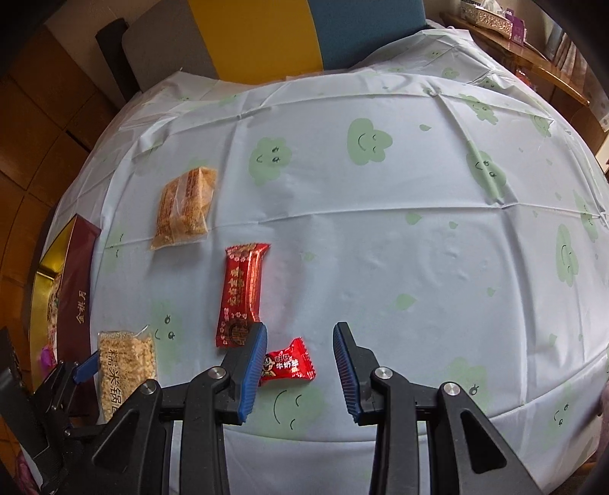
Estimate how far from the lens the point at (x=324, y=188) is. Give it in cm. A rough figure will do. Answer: 19
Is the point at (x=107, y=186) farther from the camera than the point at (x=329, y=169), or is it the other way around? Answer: point at (x=107, y=186)
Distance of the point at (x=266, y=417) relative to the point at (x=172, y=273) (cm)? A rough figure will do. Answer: 15
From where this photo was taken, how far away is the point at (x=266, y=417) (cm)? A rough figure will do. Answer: 14
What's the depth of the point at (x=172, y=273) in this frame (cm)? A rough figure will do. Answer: 19
